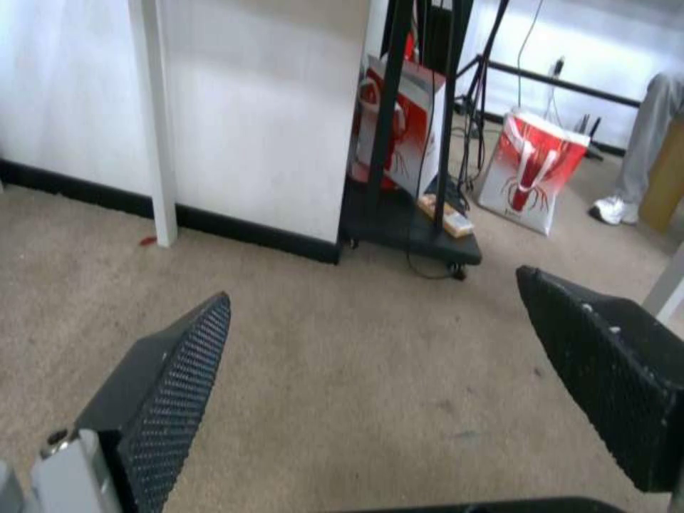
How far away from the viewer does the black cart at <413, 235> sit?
0.985 m from the camera.
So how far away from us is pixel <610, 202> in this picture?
Looks like 1.607 m.
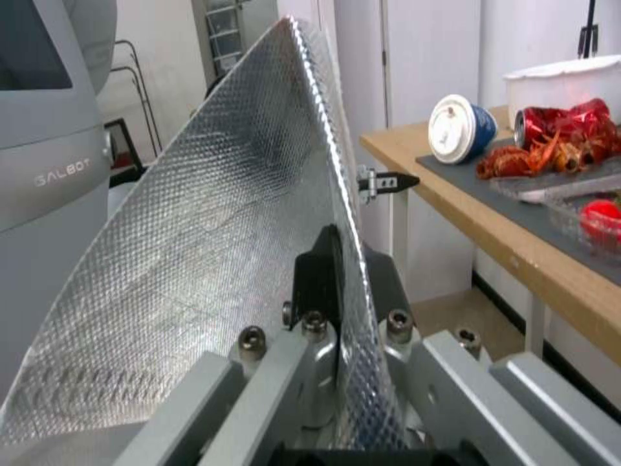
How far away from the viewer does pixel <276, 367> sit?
0.077 m from the camera.
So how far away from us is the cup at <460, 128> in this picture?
Looks like 0.510 m.
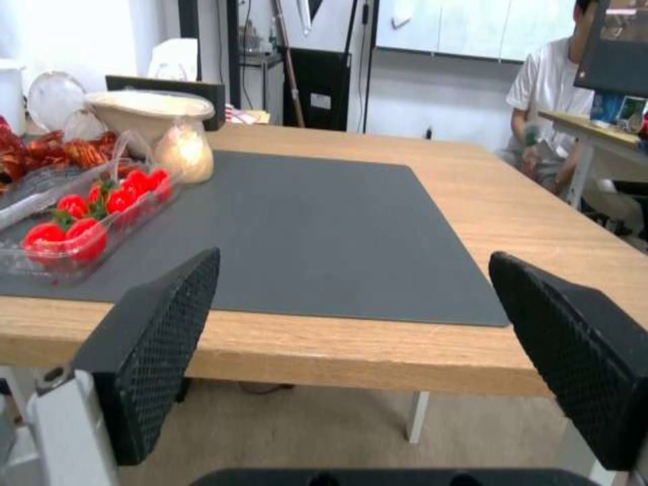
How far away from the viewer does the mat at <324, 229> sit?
0.379 m from the camera.
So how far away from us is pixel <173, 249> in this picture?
Looks like 0.323 m.
